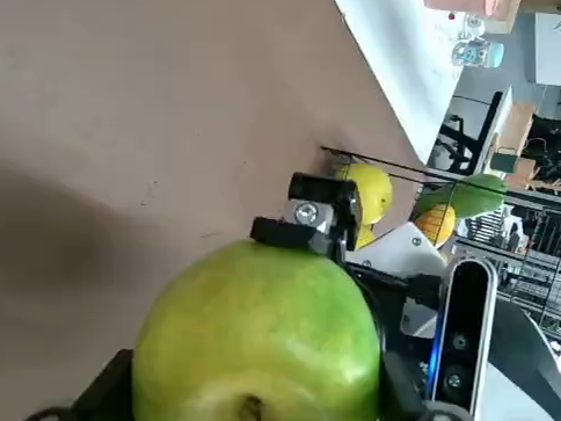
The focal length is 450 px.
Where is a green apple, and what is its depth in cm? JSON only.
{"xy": [256, 363], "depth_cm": 11.6}
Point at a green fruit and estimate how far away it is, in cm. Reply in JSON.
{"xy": [471, 201], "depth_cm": 74.6}
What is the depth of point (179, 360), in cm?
12.1
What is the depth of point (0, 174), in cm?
37.4
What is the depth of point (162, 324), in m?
0.128
